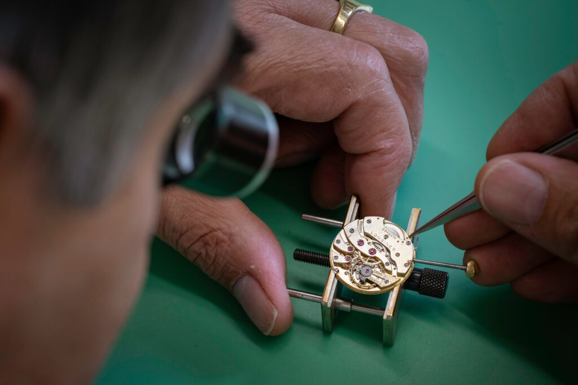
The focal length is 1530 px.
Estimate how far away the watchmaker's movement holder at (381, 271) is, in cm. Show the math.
Opposite edges: (302, 214), (398, 316)
Physical span: about 4.6 cm
Span in pixels = sqrt((398 - 302)^2 + (316 - 214)^2) = 140 px
Distance from the camera = focal length * physical span / span in pixels = 1530 * 4.6 / 140 = 50.3 cm
